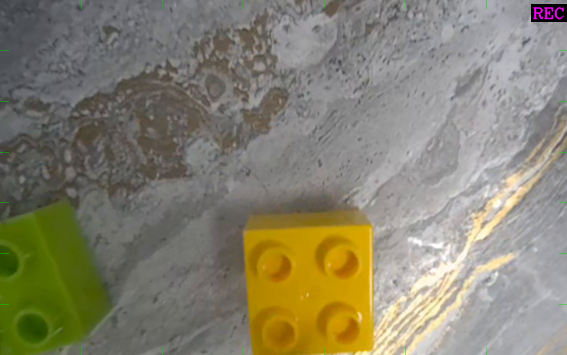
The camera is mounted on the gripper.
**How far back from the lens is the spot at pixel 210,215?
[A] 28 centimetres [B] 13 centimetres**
B

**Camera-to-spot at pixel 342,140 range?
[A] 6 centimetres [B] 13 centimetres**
B

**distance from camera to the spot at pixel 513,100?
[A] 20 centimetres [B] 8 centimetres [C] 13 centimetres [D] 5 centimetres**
C

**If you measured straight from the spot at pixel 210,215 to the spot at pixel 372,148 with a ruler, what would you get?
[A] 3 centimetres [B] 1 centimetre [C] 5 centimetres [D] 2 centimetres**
C

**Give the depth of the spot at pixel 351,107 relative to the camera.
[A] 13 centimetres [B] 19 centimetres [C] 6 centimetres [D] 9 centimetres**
A

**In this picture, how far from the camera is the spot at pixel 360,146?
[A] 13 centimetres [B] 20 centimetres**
A

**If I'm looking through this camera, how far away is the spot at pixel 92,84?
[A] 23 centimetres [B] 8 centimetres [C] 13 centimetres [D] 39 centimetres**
C

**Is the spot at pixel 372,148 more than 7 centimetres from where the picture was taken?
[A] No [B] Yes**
B

